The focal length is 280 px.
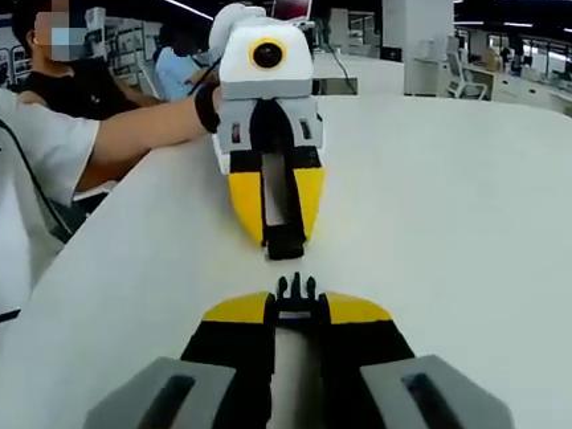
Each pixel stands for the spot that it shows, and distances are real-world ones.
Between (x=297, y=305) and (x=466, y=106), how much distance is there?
61.1 cm

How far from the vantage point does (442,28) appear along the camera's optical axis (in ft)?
10.183

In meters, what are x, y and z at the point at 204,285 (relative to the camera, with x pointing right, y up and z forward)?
(-0.044, -0.040, 0.146)

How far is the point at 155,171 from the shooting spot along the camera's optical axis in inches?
10.43

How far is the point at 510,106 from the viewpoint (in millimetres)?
535

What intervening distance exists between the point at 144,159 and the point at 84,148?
5.57 inches

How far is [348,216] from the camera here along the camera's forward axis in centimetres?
19.9

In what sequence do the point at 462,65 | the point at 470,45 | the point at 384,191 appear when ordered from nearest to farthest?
the point at 384,191, the point at 462,65, the point at 470,45

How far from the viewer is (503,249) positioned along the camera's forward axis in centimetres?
15.0

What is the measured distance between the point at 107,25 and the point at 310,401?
5.863 meters

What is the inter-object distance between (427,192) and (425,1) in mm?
4601

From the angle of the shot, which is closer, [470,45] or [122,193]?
[122,193]

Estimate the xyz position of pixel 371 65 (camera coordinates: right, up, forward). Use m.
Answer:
(0.594, 1.023, 1.677)

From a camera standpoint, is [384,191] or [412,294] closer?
[412,294]

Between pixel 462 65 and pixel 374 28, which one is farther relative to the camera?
pixel 374 28

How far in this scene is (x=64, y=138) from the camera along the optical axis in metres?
0.304

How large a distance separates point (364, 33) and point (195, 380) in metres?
5.740

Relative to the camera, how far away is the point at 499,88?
1.952m

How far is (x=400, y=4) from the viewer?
3132mm

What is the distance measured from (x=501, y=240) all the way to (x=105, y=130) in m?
0.469

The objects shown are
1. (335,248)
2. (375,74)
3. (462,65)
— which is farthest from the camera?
(462,65)

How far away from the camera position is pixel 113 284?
0.140 meters

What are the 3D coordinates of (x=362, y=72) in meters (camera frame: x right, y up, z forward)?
(0.529, 0.977, 1.706)
